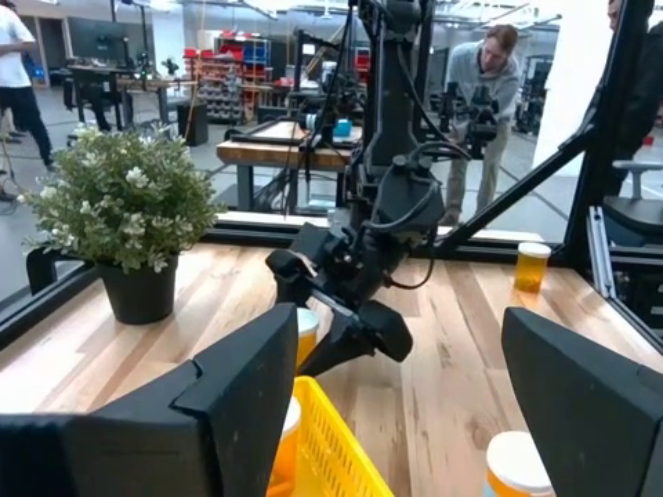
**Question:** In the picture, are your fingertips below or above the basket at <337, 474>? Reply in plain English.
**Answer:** The fingertips appear above the basket at <337, 474> in the picture.

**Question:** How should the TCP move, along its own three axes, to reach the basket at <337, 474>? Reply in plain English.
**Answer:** The hand-frame displacement from the fingertips to the basket at <337, 474> is 3.0 centimetres to the left, 18.9 centimetres down and 13.6 centimetres forward.

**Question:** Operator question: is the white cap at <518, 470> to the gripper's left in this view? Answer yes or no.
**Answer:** No.

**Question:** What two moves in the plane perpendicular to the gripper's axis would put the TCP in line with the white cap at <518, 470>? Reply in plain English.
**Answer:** In the gripper frame, pointing the fingers straight at the white cap at <518, 470> calls for a shift of 8.2 centimetres to the right and 16.1 centimetres down.

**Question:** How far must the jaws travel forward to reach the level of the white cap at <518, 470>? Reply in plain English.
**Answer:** The remaining forward travel before the fingers are even with the white cap at <518, 470> is 11.2 centimetres.

